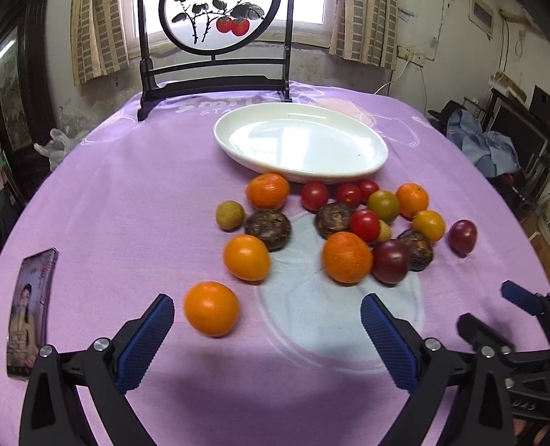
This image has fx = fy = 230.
3D distance between the surface at 280,422 and the surface at 259,277 (millimeters)	110
3D distance between the surface at 199,245 and the surface at 143,115 (millimeters)	428
3D distance between the surface at 256,204 and the surface at 239,262 (millimeters)	73
distance camera to the surface at 280,422 (millimeters)	106
the surface at 239,262 z distance from camera (millimeters)	165
depth difference (the surface at 199,245 farther than the surface at 259,277) (millimeters)	31
deeper object, the surface at 143,115 vs the surface at 256,204	surface at 143,115
